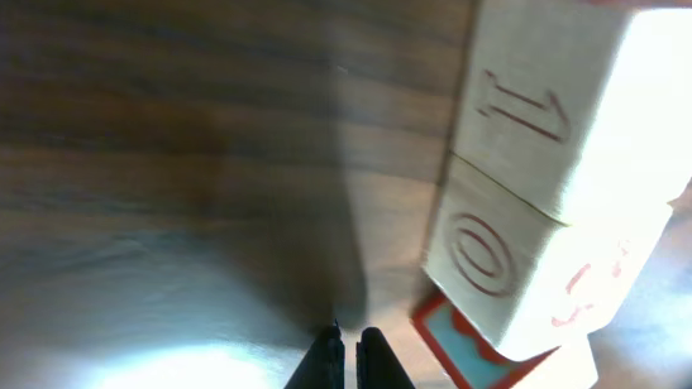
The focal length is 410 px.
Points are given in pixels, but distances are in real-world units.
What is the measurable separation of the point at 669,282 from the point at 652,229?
143 mm

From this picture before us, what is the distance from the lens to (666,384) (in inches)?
10.89

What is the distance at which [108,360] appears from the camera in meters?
0.076

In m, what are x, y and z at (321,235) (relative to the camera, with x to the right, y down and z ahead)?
(-0.005, 0.008, 0.083)

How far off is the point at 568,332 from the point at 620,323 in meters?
0.129

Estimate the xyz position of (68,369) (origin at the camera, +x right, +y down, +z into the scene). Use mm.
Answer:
(-50, 32, 73)

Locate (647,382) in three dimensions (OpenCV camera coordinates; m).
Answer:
(0.190, 0.118, 0.251)

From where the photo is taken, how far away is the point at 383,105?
0.073m

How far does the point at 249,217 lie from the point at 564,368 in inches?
3.03

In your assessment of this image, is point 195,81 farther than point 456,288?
No

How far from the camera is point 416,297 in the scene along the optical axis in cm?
10.7

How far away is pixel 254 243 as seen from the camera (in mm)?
77

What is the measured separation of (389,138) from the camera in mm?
77

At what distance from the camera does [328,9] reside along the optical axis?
0.200 ft

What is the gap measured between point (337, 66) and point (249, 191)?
26 millimetres

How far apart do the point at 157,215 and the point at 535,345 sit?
74mm

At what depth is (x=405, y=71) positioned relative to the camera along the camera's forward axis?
7.2cm

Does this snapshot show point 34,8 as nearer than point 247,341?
Yes

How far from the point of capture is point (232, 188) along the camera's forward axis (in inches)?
2.73

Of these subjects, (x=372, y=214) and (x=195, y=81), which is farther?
(x=372, y=214)

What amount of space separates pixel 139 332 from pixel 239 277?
2.1 cm
